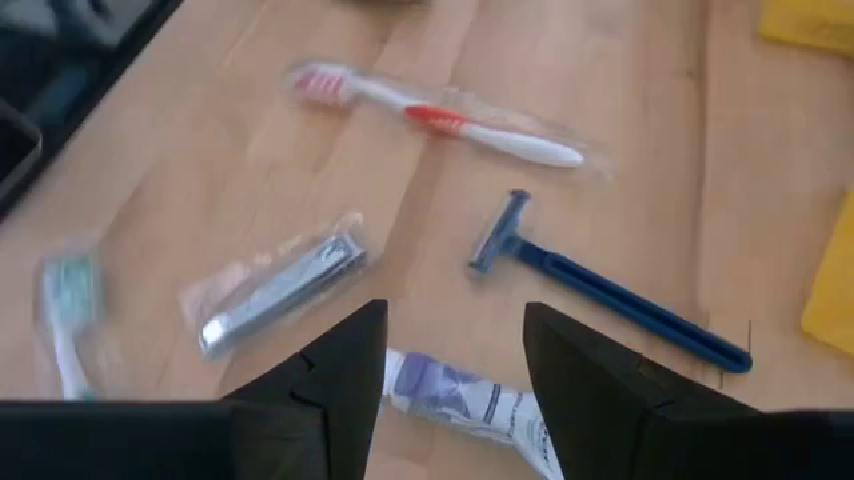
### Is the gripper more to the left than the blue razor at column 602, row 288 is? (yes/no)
Yes.

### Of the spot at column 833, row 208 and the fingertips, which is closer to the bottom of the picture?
The fingertips are closer to the bottom edge than the spot at column 833, row 208.

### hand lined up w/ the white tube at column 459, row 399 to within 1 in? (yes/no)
No.

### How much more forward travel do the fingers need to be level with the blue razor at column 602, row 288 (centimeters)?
Still 6.9 cm.

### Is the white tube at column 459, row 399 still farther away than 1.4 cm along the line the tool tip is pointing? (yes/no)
Yes.

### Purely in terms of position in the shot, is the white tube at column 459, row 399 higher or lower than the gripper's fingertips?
In the shot, the white tube at column 459, row 399 appears lower than the gripper's fingertips.

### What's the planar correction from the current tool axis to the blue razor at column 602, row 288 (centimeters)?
Move the gripper 6.5 cm right and 2.7 cm down.

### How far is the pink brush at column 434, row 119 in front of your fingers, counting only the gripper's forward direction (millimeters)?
Roughly 141 mm ahead of the tips.

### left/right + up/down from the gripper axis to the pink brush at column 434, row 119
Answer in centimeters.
The sideways and vertical offset from the gripper's axis to the pink brush at column 434, row 119 is 0.5 cm left and 3.6 cm up.

